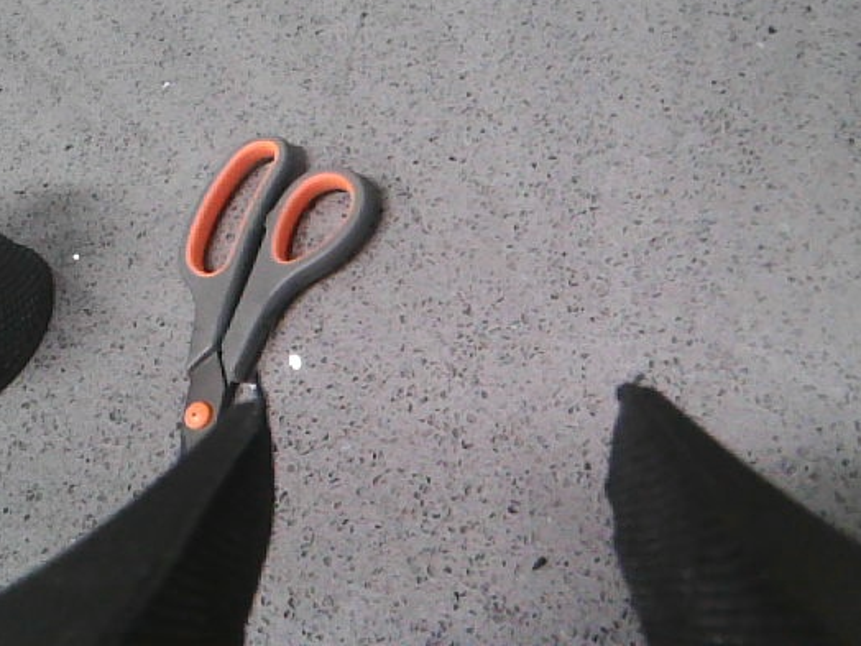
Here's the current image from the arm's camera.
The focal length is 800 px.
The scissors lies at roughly 31.3cm from the camera.
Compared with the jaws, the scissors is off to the left.
